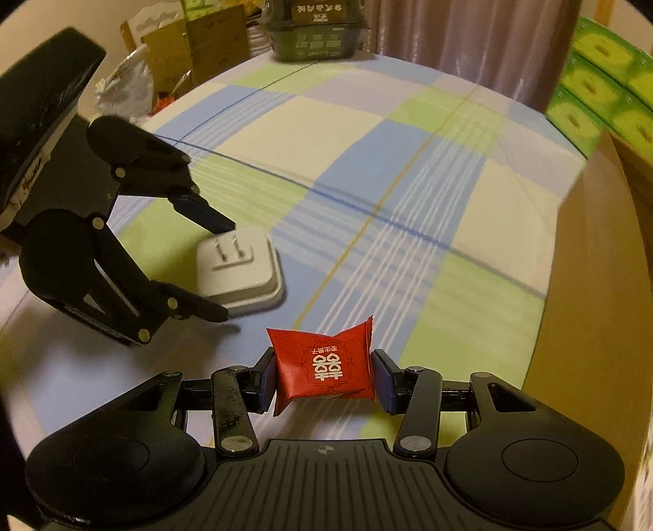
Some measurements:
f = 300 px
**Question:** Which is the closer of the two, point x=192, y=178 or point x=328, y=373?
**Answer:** point x=328, y=373

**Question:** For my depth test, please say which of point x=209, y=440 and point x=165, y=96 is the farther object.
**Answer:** point x=165, y=96

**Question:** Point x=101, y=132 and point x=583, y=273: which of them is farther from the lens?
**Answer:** point x=583, y=273

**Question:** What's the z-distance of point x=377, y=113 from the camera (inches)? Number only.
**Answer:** 14.5

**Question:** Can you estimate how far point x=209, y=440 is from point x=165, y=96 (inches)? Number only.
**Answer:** 48.6

